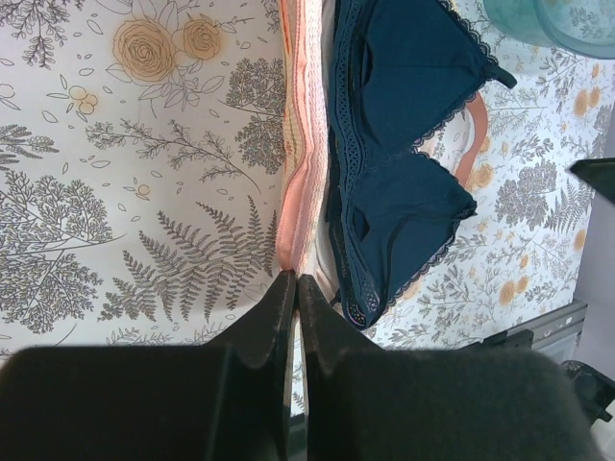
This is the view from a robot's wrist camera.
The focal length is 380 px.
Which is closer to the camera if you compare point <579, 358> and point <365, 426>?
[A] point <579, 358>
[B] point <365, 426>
[B]

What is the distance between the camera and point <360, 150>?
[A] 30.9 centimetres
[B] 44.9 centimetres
[A]

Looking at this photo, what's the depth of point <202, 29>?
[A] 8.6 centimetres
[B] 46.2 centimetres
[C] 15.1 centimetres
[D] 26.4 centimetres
[D]

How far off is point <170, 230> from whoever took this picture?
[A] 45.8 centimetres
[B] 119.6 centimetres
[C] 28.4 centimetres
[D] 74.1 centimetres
[C]

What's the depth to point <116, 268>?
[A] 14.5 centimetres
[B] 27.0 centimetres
[B]

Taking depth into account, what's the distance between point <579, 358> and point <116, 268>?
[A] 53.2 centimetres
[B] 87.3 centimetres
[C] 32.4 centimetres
[B]

